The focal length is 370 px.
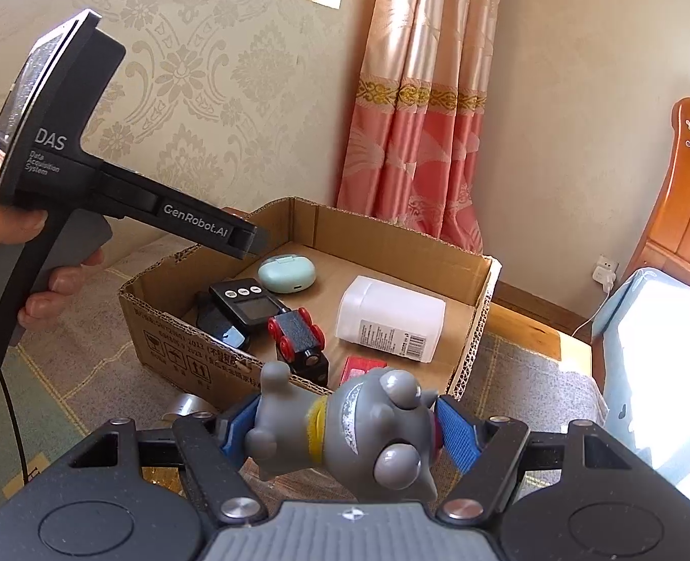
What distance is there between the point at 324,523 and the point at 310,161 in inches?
31.46

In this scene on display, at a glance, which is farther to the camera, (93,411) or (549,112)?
(549,112)

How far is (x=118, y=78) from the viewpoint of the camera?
1.059ft

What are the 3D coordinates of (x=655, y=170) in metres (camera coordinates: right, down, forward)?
(1.072, -0.415, 0.941)

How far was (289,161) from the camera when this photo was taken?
720mm

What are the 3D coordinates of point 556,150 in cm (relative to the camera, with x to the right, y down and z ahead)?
(72.7, -46.9, 111.0)

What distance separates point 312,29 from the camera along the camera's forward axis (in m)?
0.59

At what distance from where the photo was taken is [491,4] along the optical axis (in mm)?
794

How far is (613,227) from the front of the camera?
3.653 ft

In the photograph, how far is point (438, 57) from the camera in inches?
30.83

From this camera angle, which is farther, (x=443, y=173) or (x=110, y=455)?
(x=443, y=173)

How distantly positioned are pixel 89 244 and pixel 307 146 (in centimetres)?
64.8

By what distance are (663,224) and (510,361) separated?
1018 millimetres

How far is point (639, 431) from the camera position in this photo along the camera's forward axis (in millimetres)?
581

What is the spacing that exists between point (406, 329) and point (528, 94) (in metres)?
1.18

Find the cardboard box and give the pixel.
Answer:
(472, 329)

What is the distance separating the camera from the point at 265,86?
559mm

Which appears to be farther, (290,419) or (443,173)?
(443,173)
